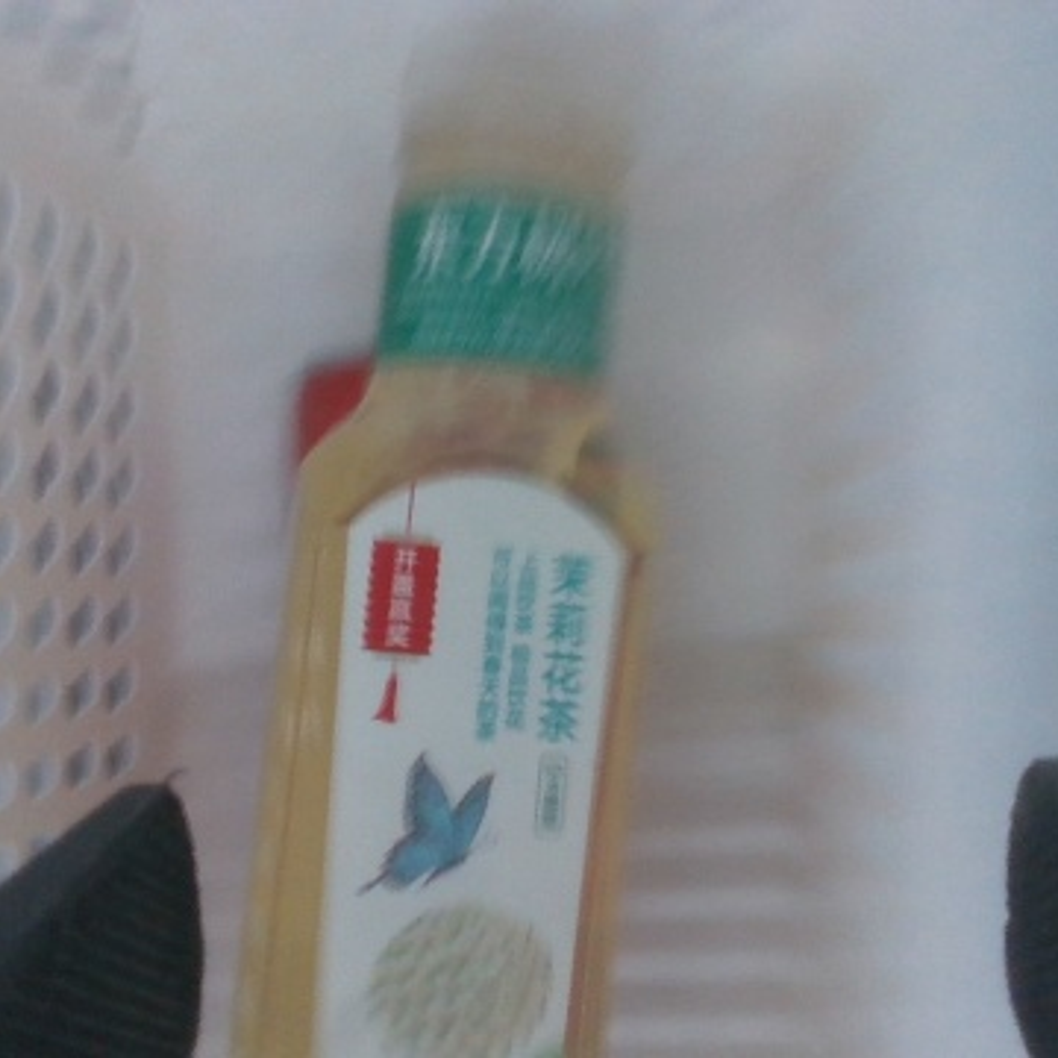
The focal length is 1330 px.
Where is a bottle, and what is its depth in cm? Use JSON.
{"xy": [430, 921], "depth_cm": 22.0}
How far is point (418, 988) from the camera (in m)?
0.220
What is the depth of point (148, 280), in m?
0.296
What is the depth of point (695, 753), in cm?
29.8
